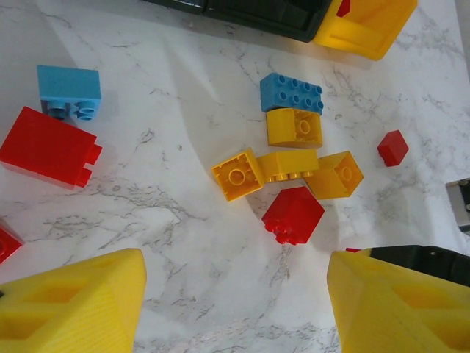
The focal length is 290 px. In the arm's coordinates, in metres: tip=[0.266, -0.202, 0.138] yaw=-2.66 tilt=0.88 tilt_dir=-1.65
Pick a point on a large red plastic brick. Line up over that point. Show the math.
Large red plastic brick: at (47, 146)
Where the gripper would land: (138, 246)
Gap right in the picture ≈ -0.061 m
Gap up in the picture ≈ 0.054 m
Picture right, in the arm's axes = (cos(yaw), sin(yaw)) = (cos(-2.66), sin(-2.66)) = (-0.886, -0.463)
Picture up, in the arm's axes = (-sin(yaw), cos(yaw)) = (0.463, -0.886)
Move = gap right × picture right + gap up × picture up = -0.061 × (-0.886, -0.463) + 0.054 × (0.463, -0.886) = (0.079, -0.020) m
New position = tip + move = (0.266, -0.202) + (0.079, -0.020) = (0.345, -0.222) m
Distance to move = √(0.079² + (-0.020)²) = 0.081 m
Lined up before the move (within 0.02 m)? 0.081 ≥ 0.02, so no
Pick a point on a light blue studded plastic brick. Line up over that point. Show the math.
Light blue studded plastic brick: at (70, 90)
Where the gripper would land: (138, 246)
Gap right in the picture ≈ -0.054 m
Gap up in the picture ≈ 0.089 m
Picture right, in the arm's axes = (cos(yaw), sin(yaw)) = (cos(-2.66), sin(-2.66)) = (-0.886, -0.463)
Picture up, in the arm's axes = (-sin(yaw), cos(yaw)) = (0.463, -0.886)
Move = gap right × picture right + gap up × picture up = -0.054 × (-0.886, -0.463) + 0.089 × (0.463, -0.886) = (0.089, -0.054) m
New position = tip + move = (0.266, -0.202) + (0.089, -0.054) = (0.355, -0.256) m
Distance to move = √(0.089² + (-0.054)²) = 0.104 m
Lined up before the move (within 0.02 m)? 0.104 ≥ 0.02, so no
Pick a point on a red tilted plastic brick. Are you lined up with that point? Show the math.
Red tilted plastic brick: at (293, 213)
Where the gripper would land: (138, 246)
Gap right in the picture ≈ 0.115 m
Gap up in the picture ≈ 0.027 m
Picture right, in the arm's axes = (cos(yaw), sin(yaw)) = (cos(-2.66), sin(-2.66)) = (-0.886, -0.463)
Picture up, in the arm's axes = (-sin(yaw), cos(yaw)) = (0.463, -0.886)
Move = gap right × picture right + gap up × picture up = 0.115 × (-0.886, -0.463) + 0.027 × (0.463, -0.886) = (-0.089, -0.077) m
New position = tip + move = (0.266, -0.202) + (-0.089, -0.077) = (0.177, -0.279) m
Distance to move = √((-0.089)² + (-0.077)²) = 0.118 m
Lined up (within 0.02 m)? 0.118 ≥ 0.02, so no
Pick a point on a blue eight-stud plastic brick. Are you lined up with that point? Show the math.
Blue eight-stud plastic brick: at (290, 92)
Where the gripper would land: (138, 246)
Gap right in the picture ≈ 0.125 m
Gap up in the picture ≈ 0.141 m
Picture right, in the arm's axes = (cos(yaw), sin(yaw)) = (cos(-2.66), sin(-2.66)) = (-0.886, -0.463)
Picture up, in the arm's axes = (-sin(yaw), cos(yaw)) = (0.463, -0.886)
Move = gap right × picture right + gap up × picture up = 0.125 × (-0.886, -0.463) + 0.141 × (0.463, -0.886) = (-0.045, -0.183) m
New position = tip + move = (0.266, -0.202) + (-0.045, -0.183) = (0.221, -0.385) m
Distance to move = √((-0.045)² + (-0.183)²) = 0.188 m
Lined up (within 0.02 m)? 0.188 ≥ 0.02, so no
